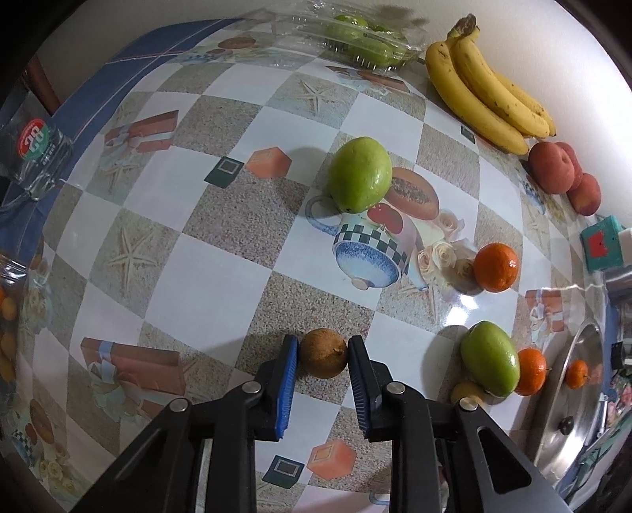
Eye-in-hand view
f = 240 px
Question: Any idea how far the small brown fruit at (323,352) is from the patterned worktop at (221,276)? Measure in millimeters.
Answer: roughly 74 mm

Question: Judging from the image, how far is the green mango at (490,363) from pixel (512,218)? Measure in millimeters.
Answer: roughly 153 mm

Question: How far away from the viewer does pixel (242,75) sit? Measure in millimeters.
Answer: roughly 166 mm

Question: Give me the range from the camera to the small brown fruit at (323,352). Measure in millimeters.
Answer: roughly 114 mm

